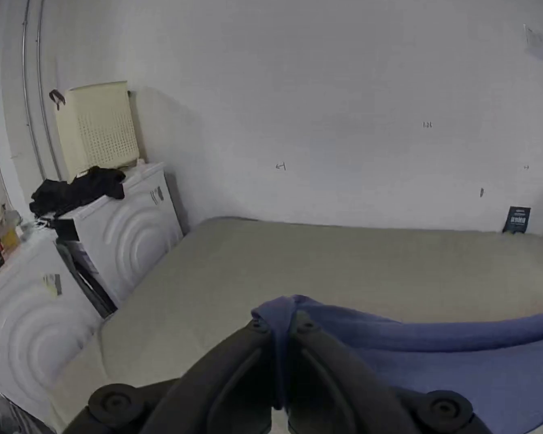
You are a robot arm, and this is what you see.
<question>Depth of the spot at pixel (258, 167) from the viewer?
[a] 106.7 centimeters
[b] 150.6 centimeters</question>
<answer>[a] 106.7 centimeters</answer>
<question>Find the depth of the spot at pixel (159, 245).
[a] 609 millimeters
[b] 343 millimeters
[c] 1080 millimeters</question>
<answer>[c] 1080 millimeters</answer>
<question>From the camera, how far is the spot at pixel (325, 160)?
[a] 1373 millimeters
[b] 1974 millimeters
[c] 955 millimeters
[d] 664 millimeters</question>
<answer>[c] 955 millimeters</answer>
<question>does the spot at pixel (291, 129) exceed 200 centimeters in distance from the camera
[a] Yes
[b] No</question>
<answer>[b] No</answer>
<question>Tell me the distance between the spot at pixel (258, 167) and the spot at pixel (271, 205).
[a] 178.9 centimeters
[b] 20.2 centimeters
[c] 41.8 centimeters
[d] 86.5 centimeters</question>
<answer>[b] 20.2 centimeters</answer>
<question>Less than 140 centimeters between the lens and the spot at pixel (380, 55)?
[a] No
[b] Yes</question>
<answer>[b] Yes</answer>
